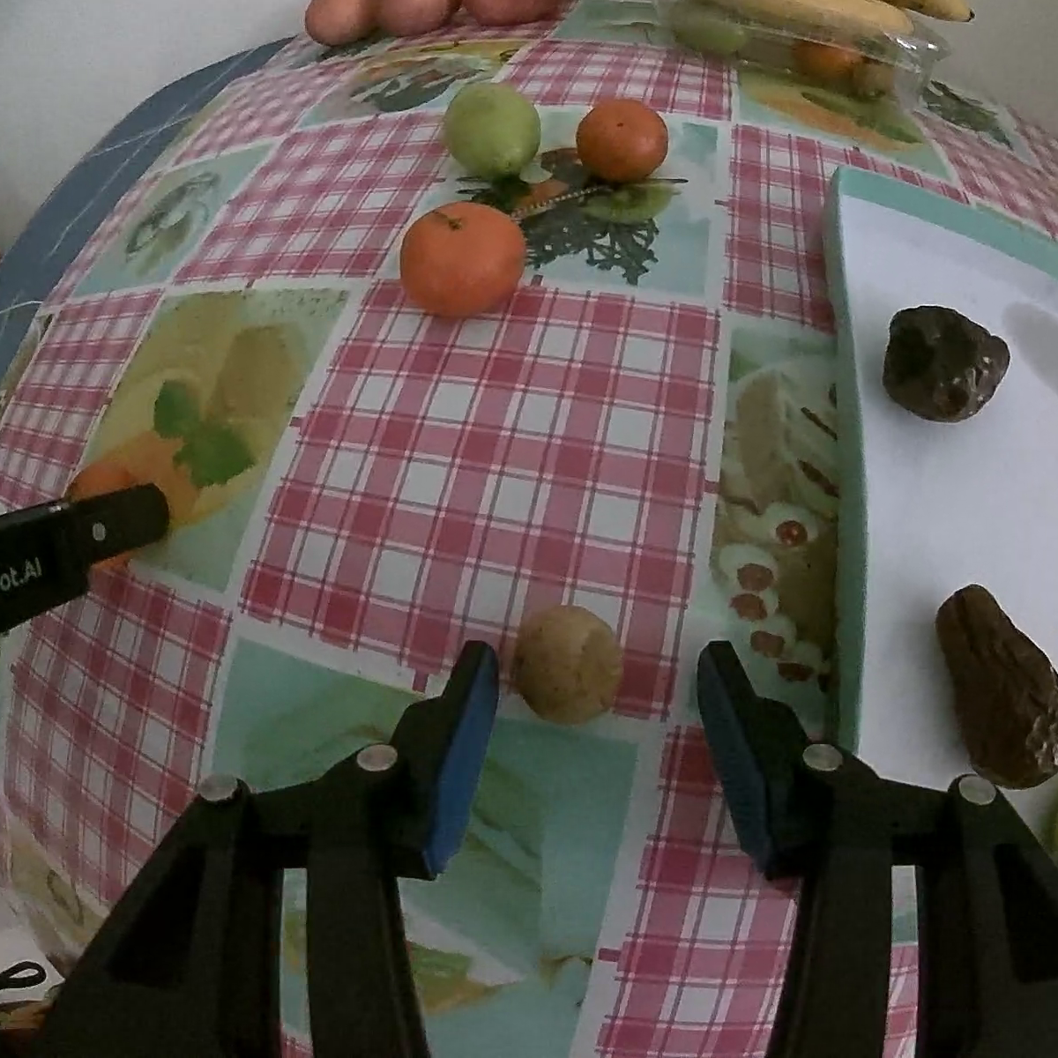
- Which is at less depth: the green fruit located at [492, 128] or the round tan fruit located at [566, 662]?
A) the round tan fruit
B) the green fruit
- A
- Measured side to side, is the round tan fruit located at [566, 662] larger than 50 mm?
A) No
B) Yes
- A
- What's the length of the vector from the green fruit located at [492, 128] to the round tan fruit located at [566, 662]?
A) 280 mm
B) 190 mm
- B
